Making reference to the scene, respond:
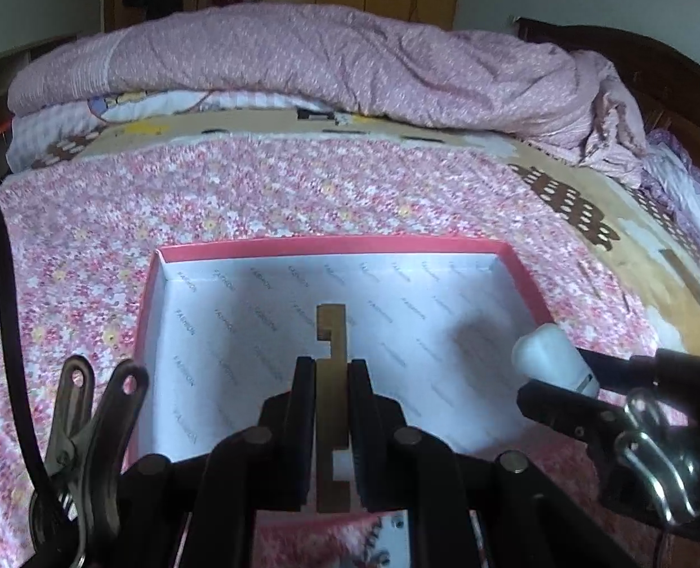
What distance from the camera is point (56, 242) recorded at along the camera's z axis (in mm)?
238

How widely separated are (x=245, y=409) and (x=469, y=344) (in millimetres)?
164

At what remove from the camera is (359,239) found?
24.9 centimetres

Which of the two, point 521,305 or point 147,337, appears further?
point 521,305

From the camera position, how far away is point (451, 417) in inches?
8.15

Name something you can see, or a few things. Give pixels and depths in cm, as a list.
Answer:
- folded pink quilt (341, 64): 59.3 cm
- shallow red box (330, 247): 24.7 cm
- earbud case (552, 357): 14.3 cm

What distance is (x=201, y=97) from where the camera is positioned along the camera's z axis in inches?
21.83

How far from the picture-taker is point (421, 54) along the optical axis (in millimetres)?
596

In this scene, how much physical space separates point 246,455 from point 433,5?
3240 mm

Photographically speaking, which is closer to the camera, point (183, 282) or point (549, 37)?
point (183, 282)

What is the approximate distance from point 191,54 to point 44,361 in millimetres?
601

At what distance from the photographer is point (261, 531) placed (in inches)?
5.66

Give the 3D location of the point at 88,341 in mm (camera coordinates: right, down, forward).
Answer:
(-178, 40, 184)

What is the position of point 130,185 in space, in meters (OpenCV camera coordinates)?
(-0.249, -0.114, 0.326)

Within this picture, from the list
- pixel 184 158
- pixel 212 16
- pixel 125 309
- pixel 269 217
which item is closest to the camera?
pixel 125 309

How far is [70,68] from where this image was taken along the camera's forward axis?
415 millimetres

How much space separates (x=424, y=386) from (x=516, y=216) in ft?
0.991

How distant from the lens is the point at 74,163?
355 millimetres
